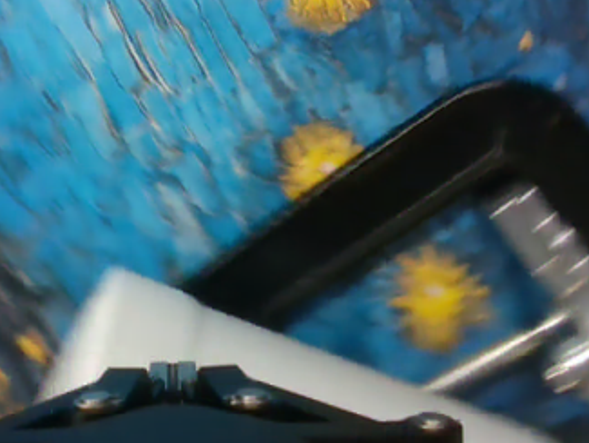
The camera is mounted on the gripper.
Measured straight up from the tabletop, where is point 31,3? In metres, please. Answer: approx. 0.000m
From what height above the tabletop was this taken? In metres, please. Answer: approx. 0.381m
